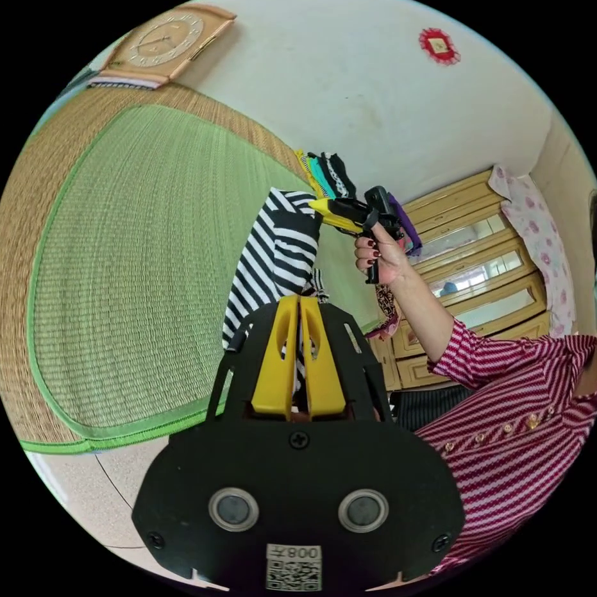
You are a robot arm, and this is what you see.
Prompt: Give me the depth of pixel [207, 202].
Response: 36.1 centimetres from the camera.

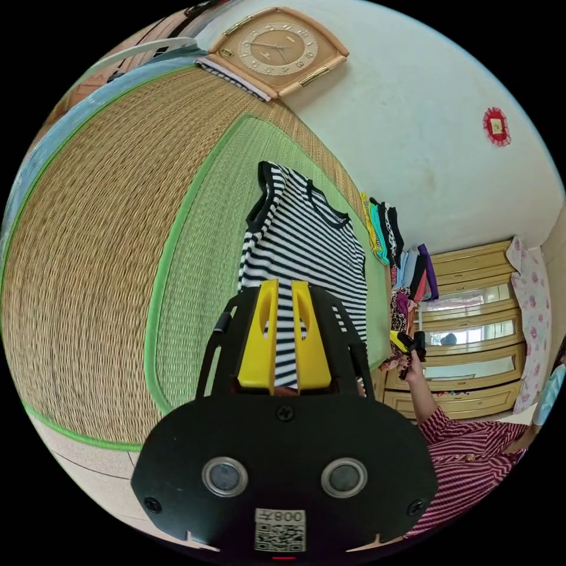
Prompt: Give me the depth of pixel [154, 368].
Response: 16.1 centimetres from the camera.

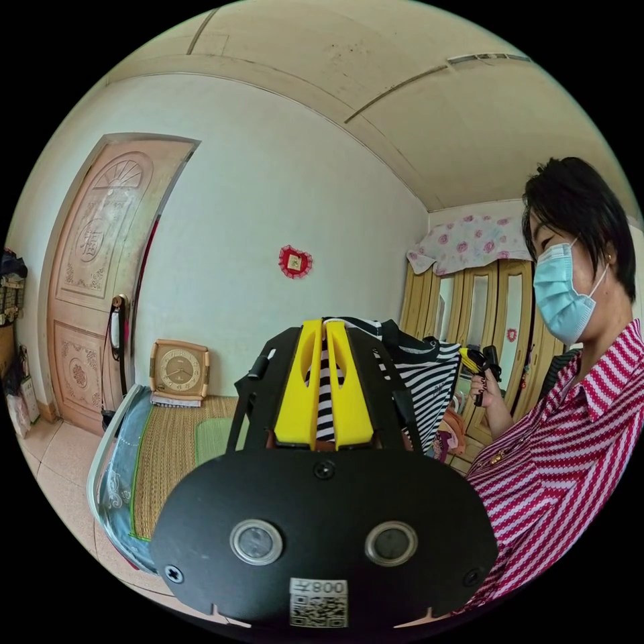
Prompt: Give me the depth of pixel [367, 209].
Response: 213.3 centimetres from the camera.

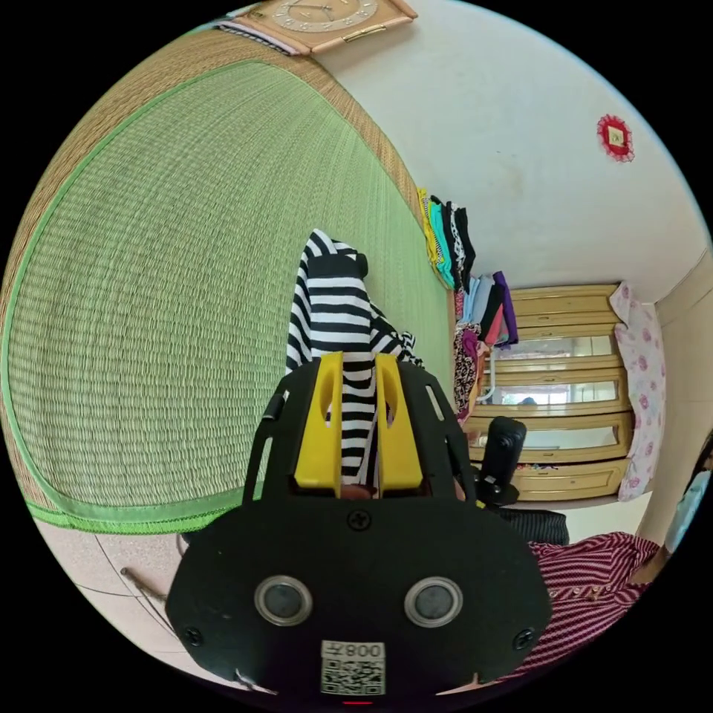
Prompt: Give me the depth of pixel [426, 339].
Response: 74.7 centimetres from the camera.

